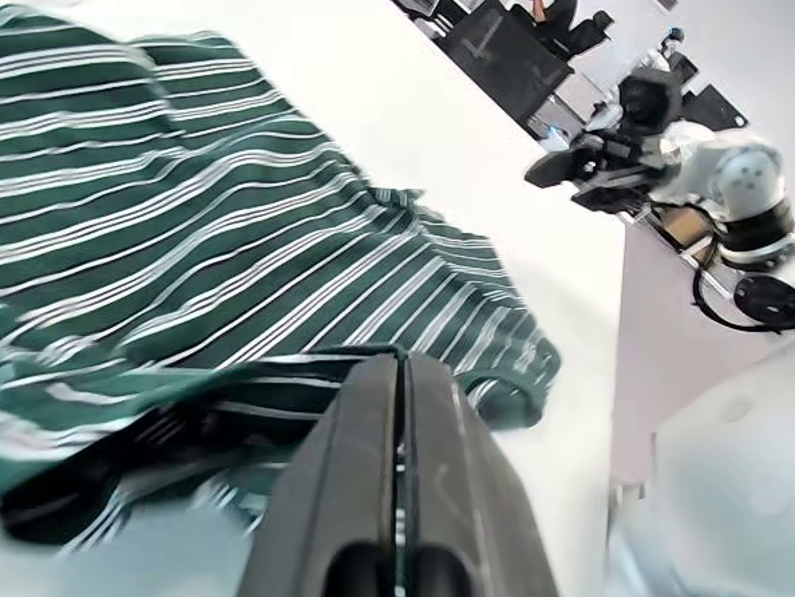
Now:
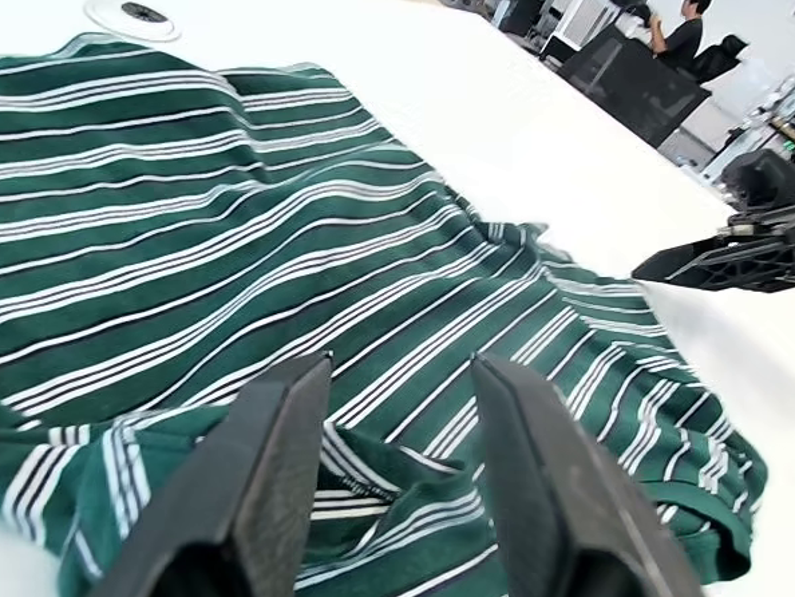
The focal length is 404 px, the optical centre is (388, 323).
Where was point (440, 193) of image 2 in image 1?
[338, 161]
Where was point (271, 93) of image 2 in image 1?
[180, 63]
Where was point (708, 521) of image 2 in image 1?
[517, 389]
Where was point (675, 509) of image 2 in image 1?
[496, 381]
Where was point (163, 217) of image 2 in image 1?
[106, 179]
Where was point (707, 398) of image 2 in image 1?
[527, 316]
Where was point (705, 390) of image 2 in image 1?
[526, 311]
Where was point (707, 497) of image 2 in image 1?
[518, 375]
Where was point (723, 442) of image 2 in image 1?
[535, 345]
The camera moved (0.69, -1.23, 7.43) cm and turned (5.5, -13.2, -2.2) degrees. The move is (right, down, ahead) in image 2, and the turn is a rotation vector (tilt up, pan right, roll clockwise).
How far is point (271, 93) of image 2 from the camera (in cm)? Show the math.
Same point in image 1: (180, 63)
Lens distortion: small
With the camera's turn undone = (180, 63) rotated by (-5.5, 13.2, 2.2) degrees = (302, 127)
Disparity in y = 127 - 93 = 34 px
Pixels from centre = 127 - 323 = -196 px
Depth = (focal length * move down - pixels from centre * move ahead) / disparity = (404 * (-1.23) - (-196) * 7.43) / 34 = (-496.92 - (-1456.28)) / 34 = 959.36 / 34 = 28.2 cm
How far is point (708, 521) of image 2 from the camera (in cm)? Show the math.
Same point in image 1: (517, 389)
Lens distortion: small
With the camera's turn undone = (517, 389) rotated by (-5.5, 13.2, 2.2) degrees = (631, 447)
Disparity in x = 631 - 708 = -77 px
Pixels from centre = 631 - 388 = 243 px
Depth = (focal length * move right - pixels from centre * move ahead) / disparity = (404 * 0.69 - 243 * 7.43) / (-77) = (278.76 - 1805.49) / (-77) = -1526.73 / (-77) = 19.8 cm
